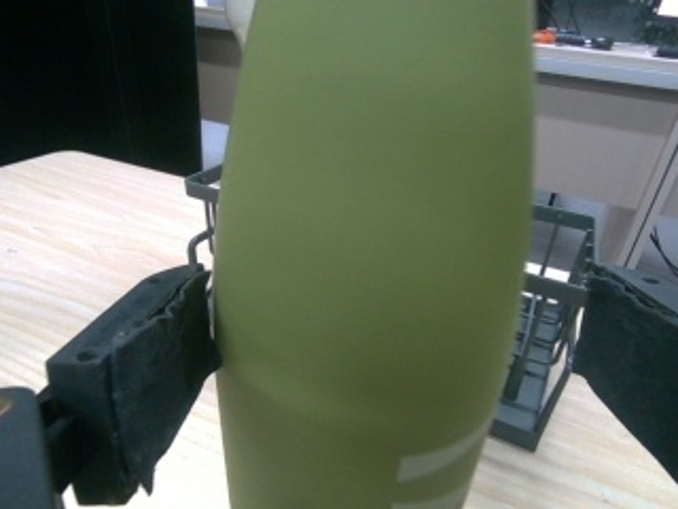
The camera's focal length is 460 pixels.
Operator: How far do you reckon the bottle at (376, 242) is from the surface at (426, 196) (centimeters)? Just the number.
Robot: 0.9
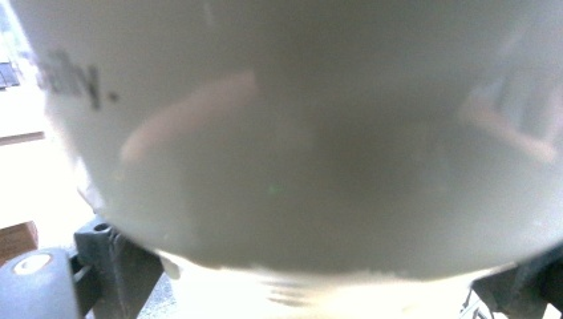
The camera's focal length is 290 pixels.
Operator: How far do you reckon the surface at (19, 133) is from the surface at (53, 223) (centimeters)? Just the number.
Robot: 98.9
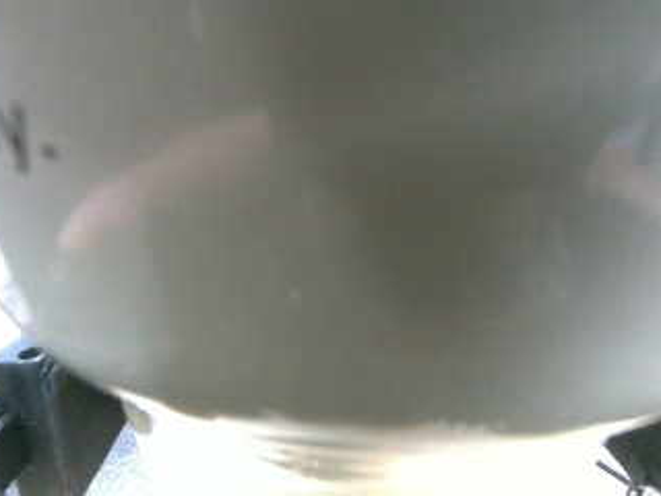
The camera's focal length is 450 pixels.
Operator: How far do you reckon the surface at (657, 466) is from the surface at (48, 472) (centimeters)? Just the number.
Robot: 10.6
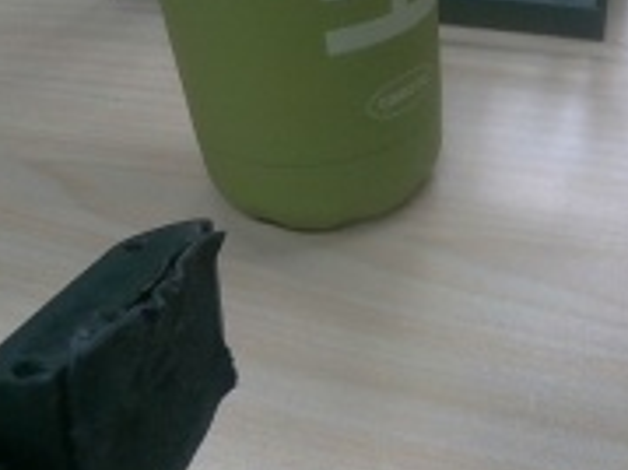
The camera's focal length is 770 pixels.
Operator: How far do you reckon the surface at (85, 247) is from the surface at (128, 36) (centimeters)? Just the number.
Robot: 13.8
